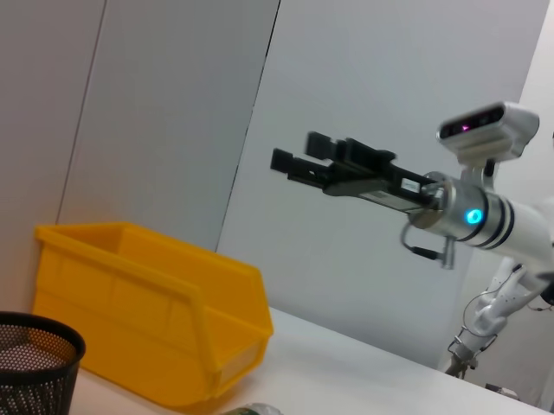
Q: Camera distance of the surface at (100,161), in centimeters? Leave out the unit.
A: 56.4
Q: How much farther off is the surface at (447,320) than the surface at (61,316), in centimeters? Leave out the unit.
A: 30.9
Q: depth of the surface at (370,335)
Report lengths in centimeters. Leave out the unit.
A: 84.5
